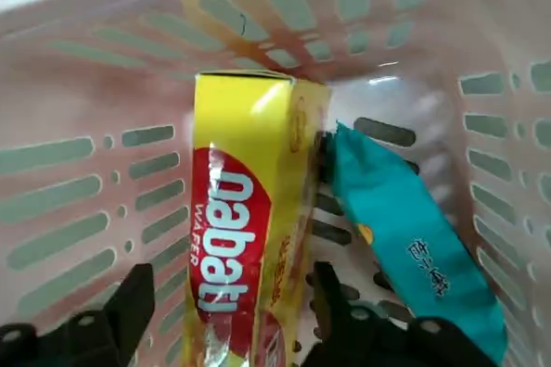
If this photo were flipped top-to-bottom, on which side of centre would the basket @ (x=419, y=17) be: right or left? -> right
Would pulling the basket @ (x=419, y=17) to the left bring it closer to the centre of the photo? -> yes
